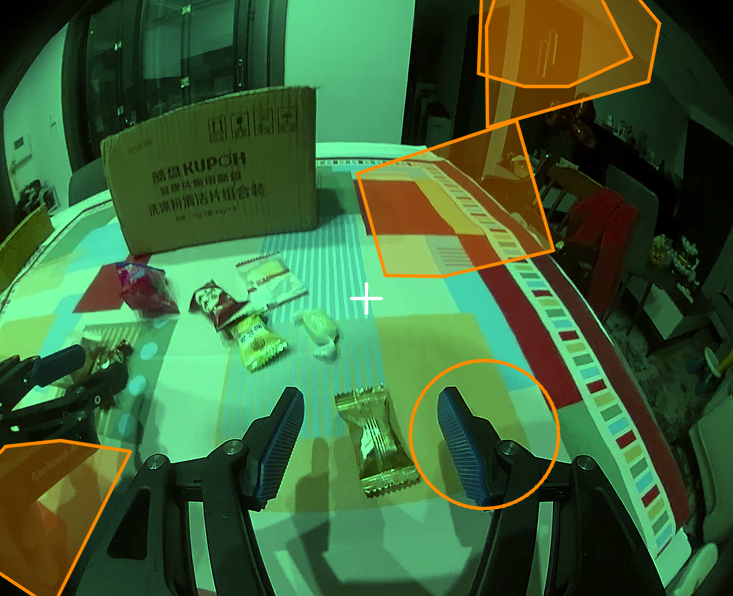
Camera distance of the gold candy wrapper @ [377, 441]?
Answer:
The depth is 136 millimetres.
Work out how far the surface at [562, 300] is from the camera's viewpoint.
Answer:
Around 238 millimetres.
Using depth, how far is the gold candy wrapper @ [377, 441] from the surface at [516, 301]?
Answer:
Straight line: 176 millimetres.
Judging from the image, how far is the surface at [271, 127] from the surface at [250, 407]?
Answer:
Estimated: 222 millimetres.
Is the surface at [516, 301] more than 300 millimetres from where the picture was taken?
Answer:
No
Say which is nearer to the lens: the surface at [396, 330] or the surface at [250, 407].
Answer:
The surface at [250, 407] is the nearer one.
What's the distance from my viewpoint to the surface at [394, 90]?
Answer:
Around 1058 millimetres.
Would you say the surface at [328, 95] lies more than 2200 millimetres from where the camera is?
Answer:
No
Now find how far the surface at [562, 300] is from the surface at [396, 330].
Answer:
Somewhere around 182 millimetres.
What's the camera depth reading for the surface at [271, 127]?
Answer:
About 194 millimetres from the camera.
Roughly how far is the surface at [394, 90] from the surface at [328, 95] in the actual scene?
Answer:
Straight line: 325 millimetres.
